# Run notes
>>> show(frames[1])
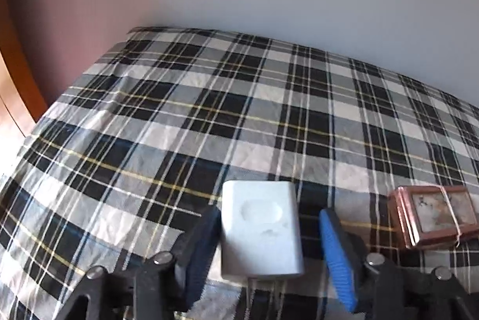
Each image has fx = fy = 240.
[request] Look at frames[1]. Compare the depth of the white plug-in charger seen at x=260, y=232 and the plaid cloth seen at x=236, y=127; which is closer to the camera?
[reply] The white plug-in charger.
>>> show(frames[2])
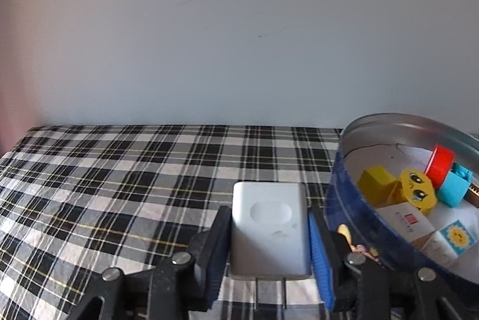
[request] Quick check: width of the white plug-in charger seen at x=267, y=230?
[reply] 0.034 meters.
